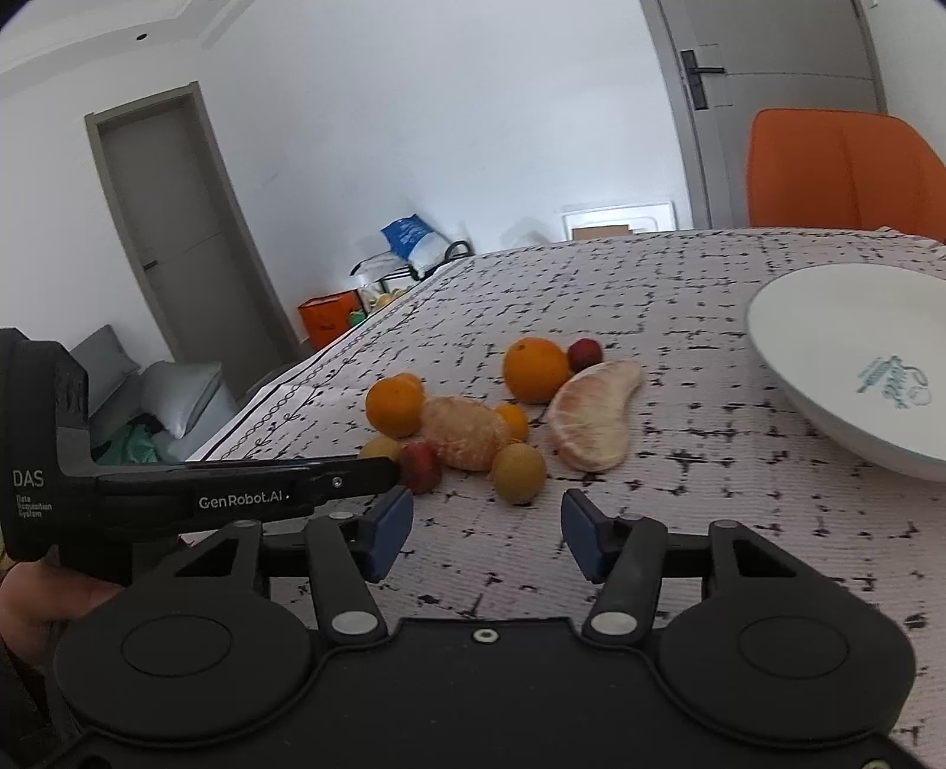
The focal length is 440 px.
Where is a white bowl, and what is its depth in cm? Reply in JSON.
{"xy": [852, 340], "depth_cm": 20.8}
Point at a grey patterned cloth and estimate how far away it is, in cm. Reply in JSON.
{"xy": [724, 447], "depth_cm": 19.1}
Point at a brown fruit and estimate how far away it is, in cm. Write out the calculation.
Location: (421, 474)
Opposite edges: (416, 442), (423, 493)
Span in pixels = √((423 - 416)² + (493 - 442)²) = 51 px
True span ≈ 2.7 cm
Depth = focal length · true span / span in pixels = 440 · 2.7 / 51 = 23.3 cm
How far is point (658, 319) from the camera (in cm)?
30.8
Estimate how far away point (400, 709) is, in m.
0.041
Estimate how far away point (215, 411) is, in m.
1.363
